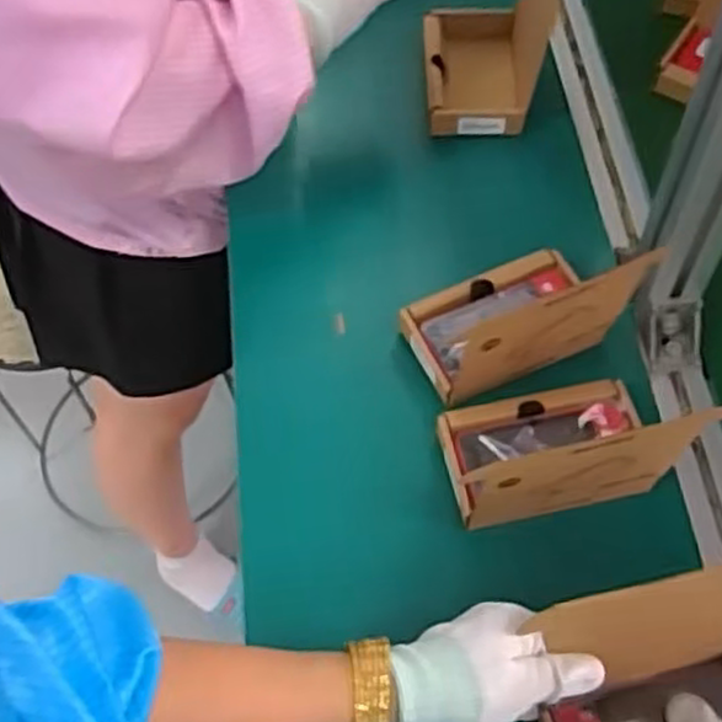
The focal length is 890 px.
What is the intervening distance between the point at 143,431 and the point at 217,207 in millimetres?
373

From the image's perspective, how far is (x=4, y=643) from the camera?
34.3 centimetres

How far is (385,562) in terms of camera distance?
0.604 metres

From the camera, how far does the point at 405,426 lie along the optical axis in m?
0.663

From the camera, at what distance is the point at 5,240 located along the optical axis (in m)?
0.905

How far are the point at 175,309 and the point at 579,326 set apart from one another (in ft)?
1.346

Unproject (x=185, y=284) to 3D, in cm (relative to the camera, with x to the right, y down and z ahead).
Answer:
(-16.4, -6.6, 84.7)

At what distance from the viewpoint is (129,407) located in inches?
42.91

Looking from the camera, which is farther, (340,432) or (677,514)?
(340,432)

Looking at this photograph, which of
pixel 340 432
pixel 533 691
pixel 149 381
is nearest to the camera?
pixel 533 691

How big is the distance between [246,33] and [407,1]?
340 mm

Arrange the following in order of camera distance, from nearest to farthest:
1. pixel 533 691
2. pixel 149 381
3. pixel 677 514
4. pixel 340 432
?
pixel 533 691 → pixel 677 514 → pixel 340 432 → pixel 149 381

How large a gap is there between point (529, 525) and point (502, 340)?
0.131m

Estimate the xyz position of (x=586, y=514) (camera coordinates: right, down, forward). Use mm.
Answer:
(155, 108, 600)

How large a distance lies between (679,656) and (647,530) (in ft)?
0.323

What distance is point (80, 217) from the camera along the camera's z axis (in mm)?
809

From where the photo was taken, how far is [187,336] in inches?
35.03

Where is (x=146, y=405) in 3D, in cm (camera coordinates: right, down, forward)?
(-25.5, 5.9, 106.8)

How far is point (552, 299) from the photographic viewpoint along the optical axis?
559 mm

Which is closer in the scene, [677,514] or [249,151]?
[677,514]

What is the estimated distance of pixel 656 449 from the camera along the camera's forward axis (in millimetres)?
520

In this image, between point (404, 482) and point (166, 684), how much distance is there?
0.284 m

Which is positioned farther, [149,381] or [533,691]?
[149,381]
